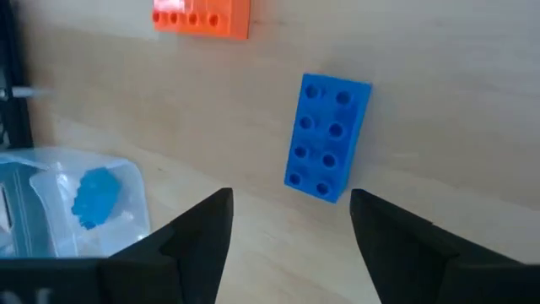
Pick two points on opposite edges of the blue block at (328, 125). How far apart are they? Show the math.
True span ≈ 6.3 cm
Edge pixels: (316, 197), (337, 77)
Span in the image = √((337 - 316)² + (197 - 77)²) = 122 px
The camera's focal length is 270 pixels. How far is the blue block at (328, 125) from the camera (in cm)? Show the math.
Depth = focal length · true span / span in the image = 270 · 6.3 / 122 = 13.9 cm
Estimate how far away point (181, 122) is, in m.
0.218
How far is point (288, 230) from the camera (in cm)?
18.9
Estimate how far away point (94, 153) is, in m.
0.294
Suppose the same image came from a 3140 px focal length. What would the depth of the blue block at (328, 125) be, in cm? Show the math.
Depth = focal length · true span / span in the image = 3140 · 6.3 / 122 = 162.1 cm
